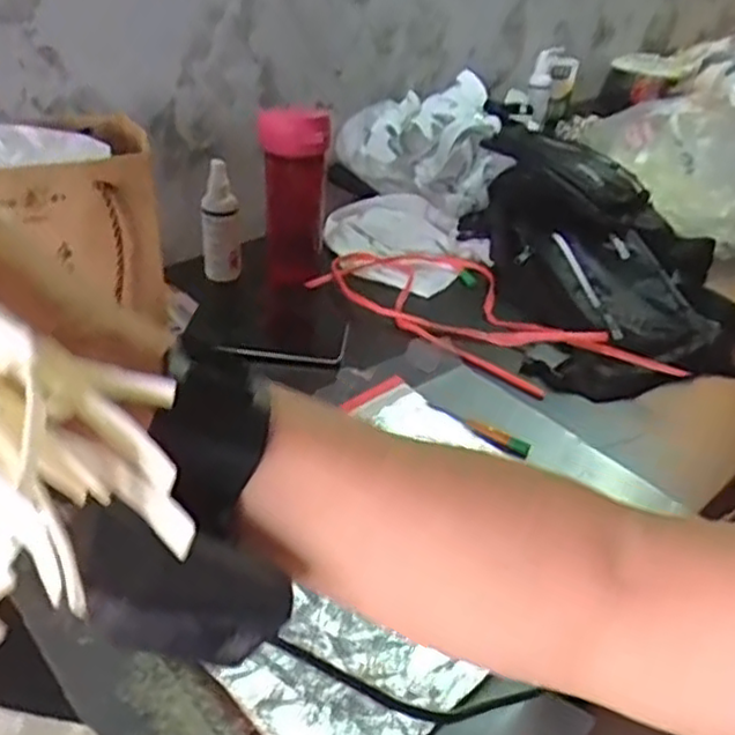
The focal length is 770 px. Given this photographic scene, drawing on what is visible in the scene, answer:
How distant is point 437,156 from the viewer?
98.9 centimetres

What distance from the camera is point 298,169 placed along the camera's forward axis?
0.789m

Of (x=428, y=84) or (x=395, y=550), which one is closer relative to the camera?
(x=395, y=550)

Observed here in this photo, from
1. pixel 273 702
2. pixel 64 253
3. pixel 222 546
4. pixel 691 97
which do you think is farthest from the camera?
pixel 691 97

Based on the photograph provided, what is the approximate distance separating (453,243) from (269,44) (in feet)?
1.146

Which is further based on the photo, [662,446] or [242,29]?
[242,29]

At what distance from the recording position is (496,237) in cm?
90.5

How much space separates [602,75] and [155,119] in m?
1.296

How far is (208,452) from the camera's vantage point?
23.0cm

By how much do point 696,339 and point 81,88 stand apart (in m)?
0.707

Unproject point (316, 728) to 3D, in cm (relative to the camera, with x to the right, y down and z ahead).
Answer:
(-2.9, 20.4, 43.3)

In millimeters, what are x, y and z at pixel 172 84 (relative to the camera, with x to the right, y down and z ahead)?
(-226, -328, 891)

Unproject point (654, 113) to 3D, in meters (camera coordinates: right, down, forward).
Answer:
(0.447, -0.395, 1.193)

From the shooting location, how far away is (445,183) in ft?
3.260

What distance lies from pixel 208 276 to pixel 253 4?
0.349 m

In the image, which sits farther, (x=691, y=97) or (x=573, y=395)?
(x=691, y=97)

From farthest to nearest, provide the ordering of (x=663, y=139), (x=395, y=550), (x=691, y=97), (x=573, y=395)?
(x=691, y=97) > (x=663, y=139) > (x=573, y=395) > (x=395, y=550)

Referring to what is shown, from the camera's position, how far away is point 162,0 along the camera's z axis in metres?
0.839

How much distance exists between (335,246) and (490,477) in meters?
0.689

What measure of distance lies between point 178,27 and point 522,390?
557mm

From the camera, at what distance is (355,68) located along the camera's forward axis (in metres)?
1.111

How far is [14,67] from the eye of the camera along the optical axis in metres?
0.762

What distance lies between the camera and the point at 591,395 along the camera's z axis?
28.58 inches
